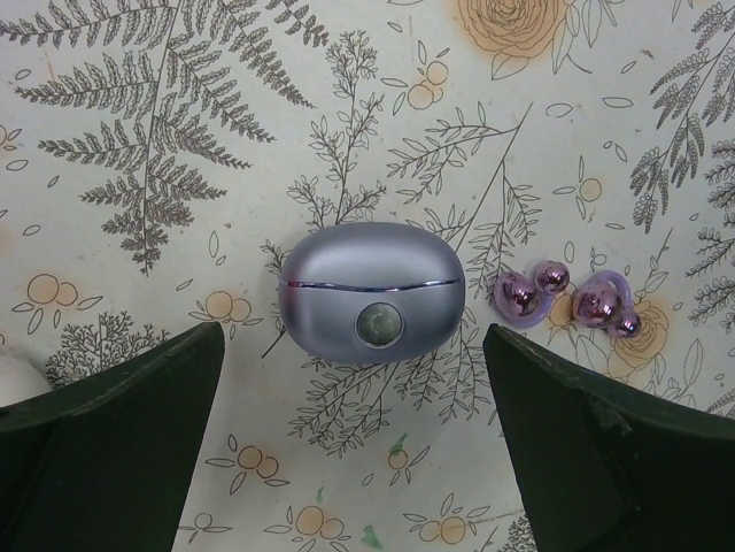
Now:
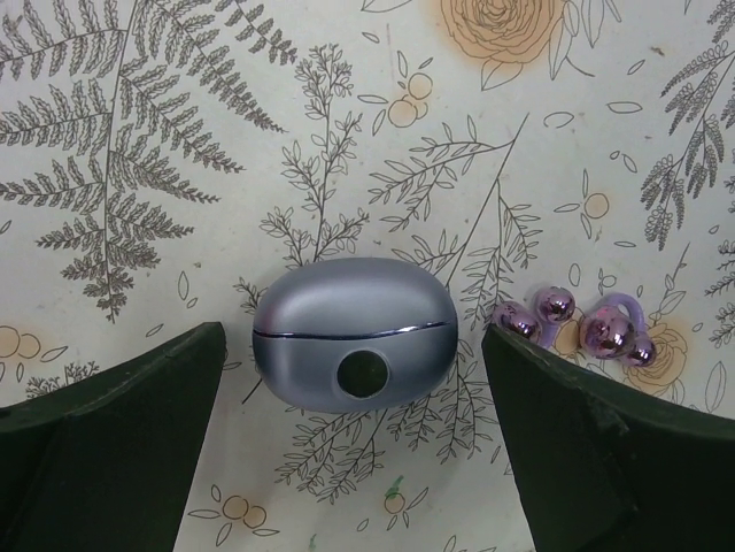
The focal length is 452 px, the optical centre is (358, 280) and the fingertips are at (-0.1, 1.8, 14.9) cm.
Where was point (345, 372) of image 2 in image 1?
[363, 321]
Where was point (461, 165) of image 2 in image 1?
[470, 146]
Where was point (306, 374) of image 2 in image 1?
[327, 322]
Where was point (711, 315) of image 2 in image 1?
[690, 296]
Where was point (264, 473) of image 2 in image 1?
[278, 425]
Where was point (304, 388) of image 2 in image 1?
[325, 334]
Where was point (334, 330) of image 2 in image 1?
[356, 282]
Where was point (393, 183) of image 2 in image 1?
[409, 159]
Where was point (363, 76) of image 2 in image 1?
[386, 61]
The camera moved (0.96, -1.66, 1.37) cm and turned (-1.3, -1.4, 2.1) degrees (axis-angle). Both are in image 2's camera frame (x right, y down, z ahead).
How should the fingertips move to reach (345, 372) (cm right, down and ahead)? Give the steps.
Match in image 1: (363, 321)
Lens distortion: small
Corrected for the turn = (363, 321) rotated by (1.3, 1.4, -2.1) degrees = (375, 310)
Disparity in y = 310 - 372 = -62 px
Pixels from centre = 310 - 280 = 30 px
Depth = (focal length × move down - pixels from centre × move ahead) / disparity = (452 × (-1.66) - 30 × 1.37) / (-62) = (-750.32 - 41.1) / (-62) = -791.42 / (-62) = 12.8 cm
Right of the camera = (x - centre x) × depth / focal length = (345 - 358) × 12.8 / 452 = -0.4 cm
Down from the camera = (y - centre y) × depth / focal length = (372 - 280) × 12.8 / 452 = 2.6 cm
Offset = (right, down, depth) - fingertips = (-0.4, 2.6, 12.8) - (-0.1, 1.8, 14.9) = (-0.3, 0.8, -2.1) cm
Would closing now pinch that exact spot? maybe
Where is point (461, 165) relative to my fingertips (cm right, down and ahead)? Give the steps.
Match in image 1: (470, 146)
Lens distortion: small
Corrected for the turn = (470, 146) rotated by (1.3, 1.4, -2.1) degrees = (477, 130)
Disparity in y = 130 - 165 = -35 px
Pixels from centre = 130 - 280 = -150 px
Depth = (focal length × move down - pixels from centre × move ahead) / disparity = (452 × (-1.66) - (-150) × 1.37) / (-35) = (-750.32 - (-205.5)) / (-35) = -544.82 / (-35) = 15.6 cm
Right of the camera = (x - centre x) × depth / focal length = (461 - 358) × 15.6 / 452 = 3.6 cm
Down from the camera = (y - centre y) × depth / focal length = (165 - 280) × 15.6 / 452 = -4.0 cm
Offset = (right, down, depth) - fingertips = (3.6, -4.0, 15.6) - (-0.1, 1.8, 14.9) = (3.7, -5.8, 0.7) cm
Would closing now pinch that exact spot? no
